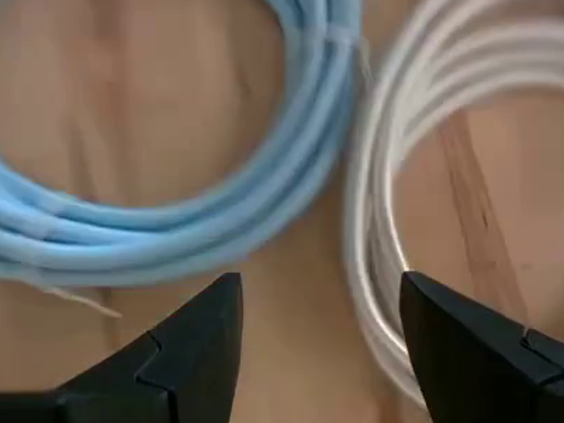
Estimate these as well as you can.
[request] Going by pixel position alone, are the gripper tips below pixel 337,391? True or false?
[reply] False.
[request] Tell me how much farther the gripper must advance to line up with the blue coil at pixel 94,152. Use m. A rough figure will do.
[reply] 0.04 metres forward.
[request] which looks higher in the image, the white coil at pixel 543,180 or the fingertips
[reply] The white coil at pixel 543,180 is higher in the image.
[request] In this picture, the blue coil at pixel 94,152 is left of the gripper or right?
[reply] For the blue coil at pixel 94,152, it's left.
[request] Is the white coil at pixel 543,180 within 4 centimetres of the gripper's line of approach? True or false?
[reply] False
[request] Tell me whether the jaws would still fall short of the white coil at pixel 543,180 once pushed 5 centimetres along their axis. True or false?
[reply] True
